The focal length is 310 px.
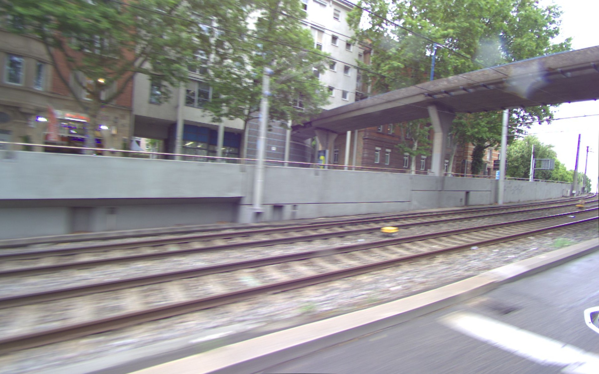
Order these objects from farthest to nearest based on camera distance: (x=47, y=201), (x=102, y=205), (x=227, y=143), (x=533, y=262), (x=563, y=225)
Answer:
(x=227, y=143) → (x=563, y=225) → (x=102, y=205) → (x=47, y=201) → (x=533, y=262)

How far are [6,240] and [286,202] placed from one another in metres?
8.73

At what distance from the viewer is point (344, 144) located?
40.7 meters

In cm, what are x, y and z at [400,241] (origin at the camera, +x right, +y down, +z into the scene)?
(296, 150, 926)

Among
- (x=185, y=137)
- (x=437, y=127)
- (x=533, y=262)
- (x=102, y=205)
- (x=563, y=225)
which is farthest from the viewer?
(x=185, y=137)

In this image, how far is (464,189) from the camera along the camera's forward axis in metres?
21.4

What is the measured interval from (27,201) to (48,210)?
670mm

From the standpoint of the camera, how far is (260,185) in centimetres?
1201

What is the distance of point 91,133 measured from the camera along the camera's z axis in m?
19.2

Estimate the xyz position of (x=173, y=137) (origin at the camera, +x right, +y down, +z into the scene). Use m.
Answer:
(-11.97, -4.68, 28.69)

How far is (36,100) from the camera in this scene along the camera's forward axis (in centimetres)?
2112

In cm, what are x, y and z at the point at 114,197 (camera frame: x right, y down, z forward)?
(-575, 23, 945)

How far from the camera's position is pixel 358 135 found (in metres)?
38.3

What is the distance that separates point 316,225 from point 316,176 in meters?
2.86

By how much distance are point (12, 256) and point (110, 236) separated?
2.16 meters

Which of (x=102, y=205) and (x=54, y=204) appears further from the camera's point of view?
(x=102, y=205)

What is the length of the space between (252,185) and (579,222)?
14128mm

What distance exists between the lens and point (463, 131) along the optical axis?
35128 millimetres

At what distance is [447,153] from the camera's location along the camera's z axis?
4560 cm

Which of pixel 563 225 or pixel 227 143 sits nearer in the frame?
pixel 563 225

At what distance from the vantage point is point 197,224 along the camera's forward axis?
453 inches

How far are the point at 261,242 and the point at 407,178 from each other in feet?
36.8

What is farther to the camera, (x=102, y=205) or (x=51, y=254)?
(x=102, y=205)
